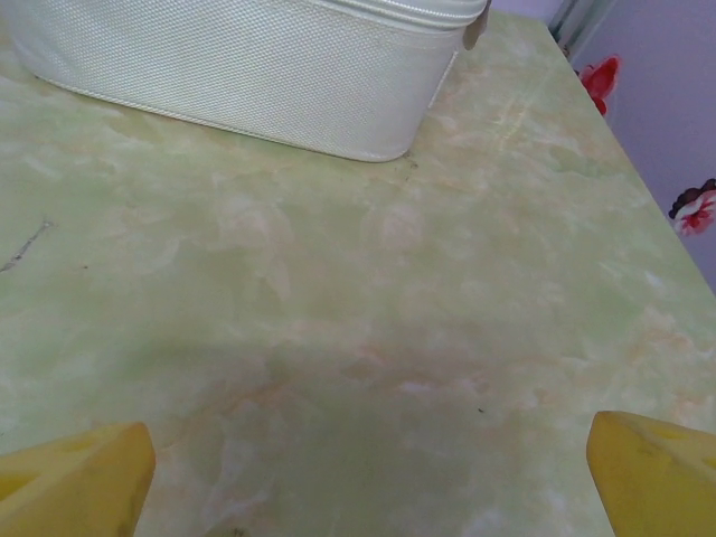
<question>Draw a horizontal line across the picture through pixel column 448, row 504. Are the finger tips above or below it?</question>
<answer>Above</answer>
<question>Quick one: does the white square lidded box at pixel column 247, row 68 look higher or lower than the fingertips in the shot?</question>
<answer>Higher</answer>
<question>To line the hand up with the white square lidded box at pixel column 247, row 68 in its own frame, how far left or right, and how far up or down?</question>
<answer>Left 54 mm; up 72 mm</answer>
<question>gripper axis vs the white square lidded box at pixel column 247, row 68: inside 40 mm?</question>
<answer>No</answer>
